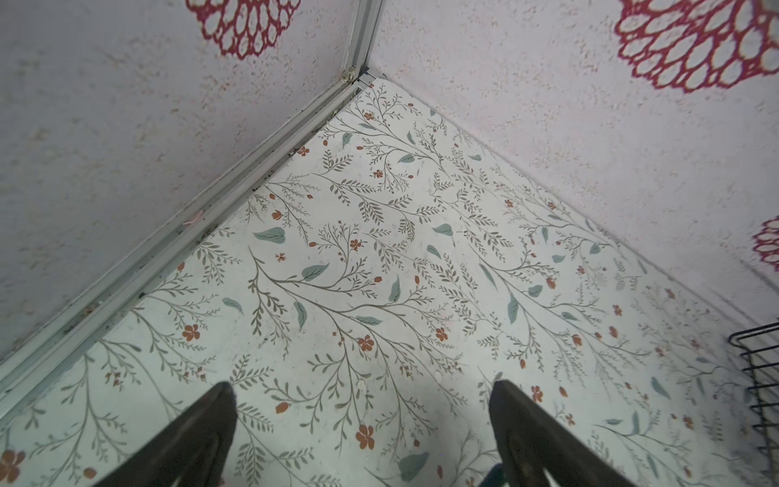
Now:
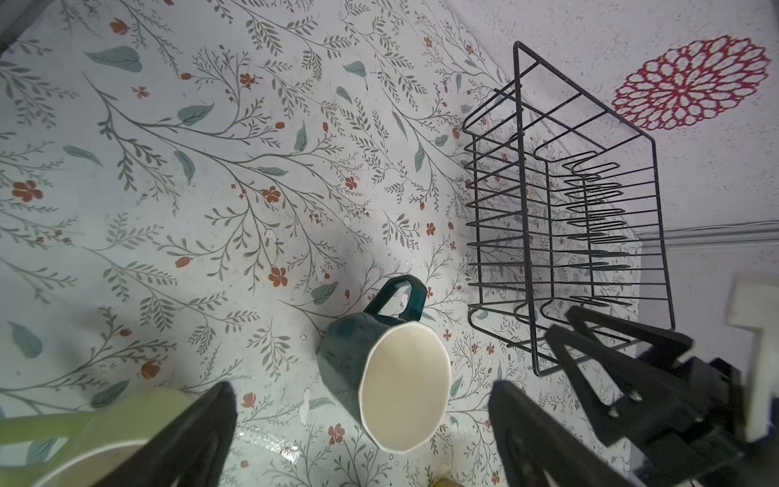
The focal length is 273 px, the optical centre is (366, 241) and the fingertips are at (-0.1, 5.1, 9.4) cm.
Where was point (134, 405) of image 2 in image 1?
out of view
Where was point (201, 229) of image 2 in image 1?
[301, 374]
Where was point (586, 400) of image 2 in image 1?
out of view
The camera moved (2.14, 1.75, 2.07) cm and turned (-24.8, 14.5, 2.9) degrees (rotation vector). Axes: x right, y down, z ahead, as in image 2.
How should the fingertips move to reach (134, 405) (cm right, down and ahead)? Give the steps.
Match in image 1: out of view, so can't triangulate
Depth by eye ≈ 16.7 cm
Right of the camera ≈ -14.2 cm
Down from the camera ≈ 9.5 cm
From the fingertips = (right, down, depth) - fingertips = (-14.2, 9.5, 16.7) - (-0.1, 5.1, 9.4) = (-14.1, 4.4, 7.3) cm
Between the fingers? no
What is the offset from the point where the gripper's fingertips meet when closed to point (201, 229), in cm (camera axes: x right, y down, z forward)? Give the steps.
Match in image 1: (301, 374)
Lens distortion: small
With the camera's turn undone = (301, 374) rotated by (24.8, -14.5, -2.9) degrees = (237, 256)
Parallax in x = 237 - 201 = 36 px
Pixels from centre = 237 - 366 = -129 px
Depth = (focal length · move right - pixels from centre · move ahead) / parallax = (273 · 2.14 - (-129) · 2.07) / 36 = (584.22 - (-267.03)) / 36 = 851.25 / 36 = 23.6 cm
Right of the camera = (x - centre x) · depth / focal length = (201 - 366) · 23.6 / 273 = -14.3 cm
Down from the camera = (y - centre y) · depth / focal length = (229 - 241) · 23.6 / 273 = -1.0 cm
From the fingertips = (right, down, depth) - fingertips = (-14.3, -1.0, 23.6) - (-0.1, 5.1, 9.4) = (-14.2, -6.1, 14.2) cm
Between the fingers? no
